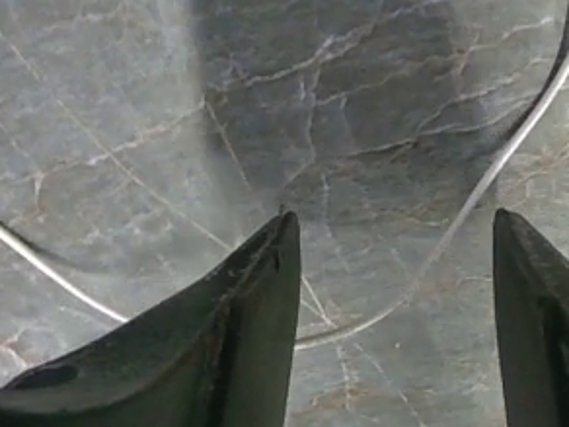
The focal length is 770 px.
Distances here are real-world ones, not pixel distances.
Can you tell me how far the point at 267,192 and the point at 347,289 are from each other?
3.1cm

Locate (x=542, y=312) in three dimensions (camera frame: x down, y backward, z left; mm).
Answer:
(13, -98, -34)

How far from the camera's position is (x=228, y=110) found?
0.471 ft

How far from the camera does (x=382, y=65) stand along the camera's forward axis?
13.5cm

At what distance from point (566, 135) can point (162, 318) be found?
0.084 m

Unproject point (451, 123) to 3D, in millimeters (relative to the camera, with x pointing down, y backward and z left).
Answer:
(-17, -141, -31)

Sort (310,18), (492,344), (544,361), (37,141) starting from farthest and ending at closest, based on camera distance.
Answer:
(492,344)
(37,141)
(310,18)
(544,361)

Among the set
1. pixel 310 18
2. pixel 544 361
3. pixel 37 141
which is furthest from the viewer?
pixel 37 141

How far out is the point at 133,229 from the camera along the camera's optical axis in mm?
163

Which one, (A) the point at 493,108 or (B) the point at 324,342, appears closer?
(A) the point at 493,108

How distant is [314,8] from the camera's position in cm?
12.9

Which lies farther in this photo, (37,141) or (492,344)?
(492,344)

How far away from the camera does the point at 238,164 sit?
5.95 inches

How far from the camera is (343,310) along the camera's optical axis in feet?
0.569

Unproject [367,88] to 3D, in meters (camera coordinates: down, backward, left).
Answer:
(-0.023, -0.138, -0.015)

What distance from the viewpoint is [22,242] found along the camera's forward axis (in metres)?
0.168

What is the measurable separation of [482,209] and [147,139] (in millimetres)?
67

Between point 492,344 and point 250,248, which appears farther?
point 492,344

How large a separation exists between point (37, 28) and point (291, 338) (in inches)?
2.78

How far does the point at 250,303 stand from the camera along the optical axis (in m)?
0.108

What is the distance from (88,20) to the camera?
0.442 feet

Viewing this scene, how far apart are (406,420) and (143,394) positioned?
5.36 inches

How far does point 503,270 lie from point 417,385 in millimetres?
60
